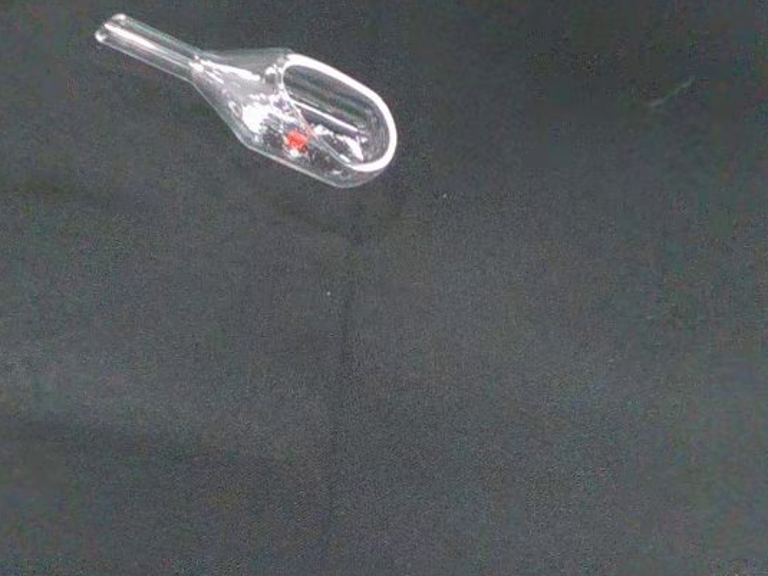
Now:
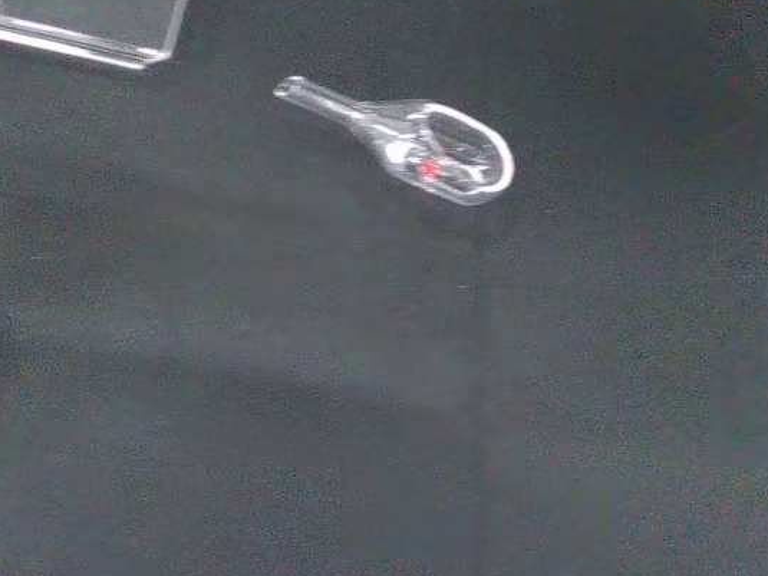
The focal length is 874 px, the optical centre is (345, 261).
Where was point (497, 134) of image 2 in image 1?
[380, 97]
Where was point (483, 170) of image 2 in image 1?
[360, 142]
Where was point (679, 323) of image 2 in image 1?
[593, 339]
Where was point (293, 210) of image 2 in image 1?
[107, 192]
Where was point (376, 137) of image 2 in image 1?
[226, 97]
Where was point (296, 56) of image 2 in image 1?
out of view
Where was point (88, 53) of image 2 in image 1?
out of view
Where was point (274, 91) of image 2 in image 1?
[97, 34]
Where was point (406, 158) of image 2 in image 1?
[264, 126]
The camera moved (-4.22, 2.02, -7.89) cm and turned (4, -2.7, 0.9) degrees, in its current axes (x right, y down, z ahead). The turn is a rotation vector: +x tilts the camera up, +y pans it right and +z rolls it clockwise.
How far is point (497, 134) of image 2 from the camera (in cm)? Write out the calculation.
Match in image 1: (380, 97)
Lens distortion: small
Corrected for the turn = (380, 97) rotated by (-4, 2.7, -0.9) degrees = (419, 158)
Shift in x = 419 − 497 = -78 px
Pixels from centre = 419 − 345 = 74 px
Depth = (focal length × move right − pixels from centre × move ahead) / shift = (874 × (-4.22) − 74 × (-7.89)) / (-78) = (-3688.28 − (-583.86)) / (-78) = -3104.42 / (-78) = 39.8 cm
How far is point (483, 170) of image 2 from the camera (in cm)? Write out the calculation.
Match in image 1: (360, 142)
Lens distortion: small
Corrected for the turn = (360, 142) rotated by (-4, 2.7, -0.9) degrees = (400, 203)
Shift in x = 400 − 483 = -83 px
Pixels from centre = 400 − 345 = 55 px
Depth = (focal length × move right − pixels from centre × move ahead) / shift = (874 × (-4.22) − 55 × (-7.89)) / (-83) = (-3688.28 − (-433.95)) / (-83) = -3254.33 / (-83) = 39.2 cm
